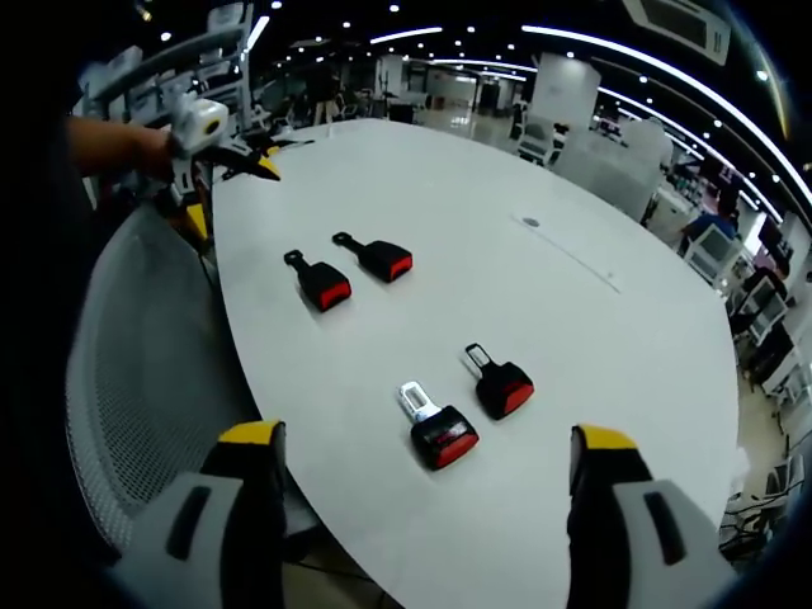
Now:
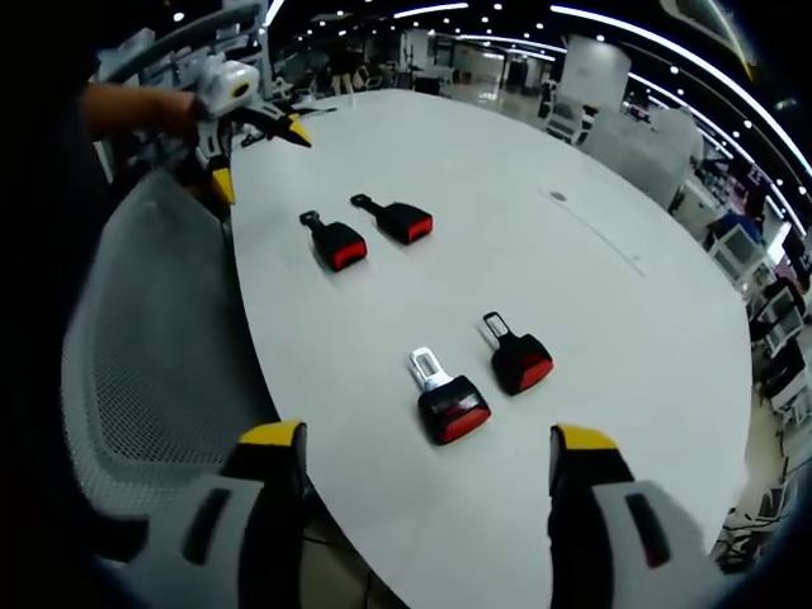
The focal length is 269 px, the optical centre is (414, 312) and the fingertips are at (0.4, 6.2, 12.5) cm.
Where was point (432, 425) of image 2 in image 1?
[425, 453]
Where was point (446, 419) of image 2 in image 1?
[438, 446]
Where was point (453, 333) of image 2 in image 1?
[437, 365]
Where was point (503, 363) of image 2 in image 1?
[486, 391]
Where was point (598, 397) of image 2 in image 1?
[580, 414]
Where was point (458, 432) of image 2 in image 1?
[450, 457]
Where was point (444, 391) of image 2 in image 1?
[434, 421]
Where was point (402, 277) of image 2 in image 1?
[386, 315]
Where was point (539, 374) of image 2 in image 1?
[521, 398]
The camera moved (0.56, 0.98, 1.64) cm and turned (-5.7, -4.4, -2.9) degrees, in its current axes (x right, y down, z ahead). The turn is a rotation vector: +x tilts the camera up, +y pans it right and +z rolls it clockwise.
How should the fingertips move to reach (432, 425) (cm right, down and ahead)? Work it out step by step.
Same point in image 1: (425, 453)
Lens distortion: small
With the camera's turn undone = (425, 453) rotated by (5.7, 4.4, 2.9) degrees = (439, 422)
Shift in x = 439 - 432 = 7 px, too small to triangulate
Depth ≈ 20.3 cm
Right of the camera ≈ 1.4 cm
Down from the camera ≈ 9.1 cm
Offset = (right, down, depth) - fingertips = (1.4, 9.1, 20.3) - (0.4, 6.2, 12.5) = (1.0, 2.9, 7.8) cm
Would the fingertips close on that exact spot? no
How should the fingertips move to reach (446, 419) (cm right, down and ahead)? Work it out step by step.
Same point in image 1: (438, 446)
Lens distortion: small
With the camera's turn undone = (438, 446) rotated by (5.7, 4.4, 2.9) degrees = (452, 417)
Shift in x = 452 - 446 = 6 px, too small to triangulate
Depth ≈ 19.7 cm
Right of the camera ≈ 2.5 cm
Down from the camera ≈ 8.3 cm
Offset = (right, down, depth) - fingertips = (2.5, 8.3, 19.7) - (0.4, 6.2, 12.5) = (2.1, 2.1, 7.2) cm
Would the fingertips close on that exact spot? no
